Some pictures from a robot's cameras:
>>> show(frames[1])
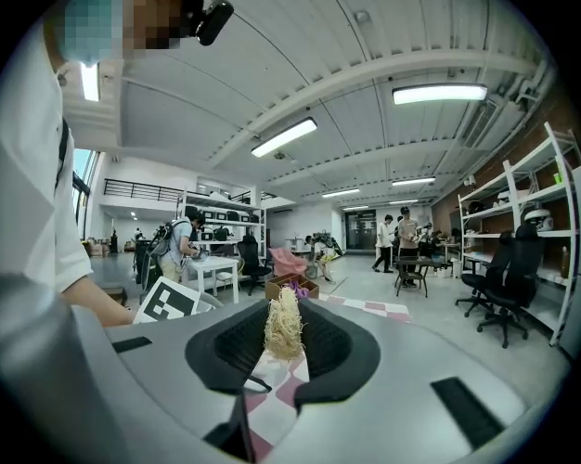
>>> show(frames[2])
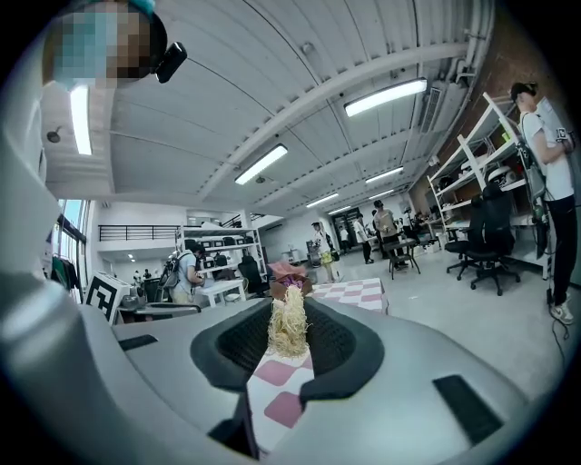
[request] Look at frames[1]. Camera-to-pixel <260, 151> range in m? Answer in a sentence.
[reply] The camera is 2.12 m from pixel <260, 151>.
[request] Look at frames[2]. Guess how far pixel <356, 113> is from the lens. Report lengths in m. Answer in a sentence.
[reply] That's 1.35 m.
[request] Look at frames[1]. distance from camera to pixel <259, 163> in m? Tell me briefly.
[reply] Around 3.16 m.
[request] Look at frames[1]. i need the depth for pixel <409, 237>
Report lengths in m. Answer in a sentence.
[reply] I'd estimate 2.35 m.
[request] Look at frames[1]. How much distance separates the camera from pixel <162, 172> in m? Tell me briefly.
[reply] Roughly 5.35 m.
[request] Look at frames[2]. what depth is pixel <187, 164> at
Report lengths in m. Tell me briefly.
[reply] Estimated at 2.05 m.
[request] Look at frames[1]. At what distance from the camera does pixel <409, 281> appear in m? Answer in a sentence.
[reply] Pixel <409, 281> sits about 2.53 m away.
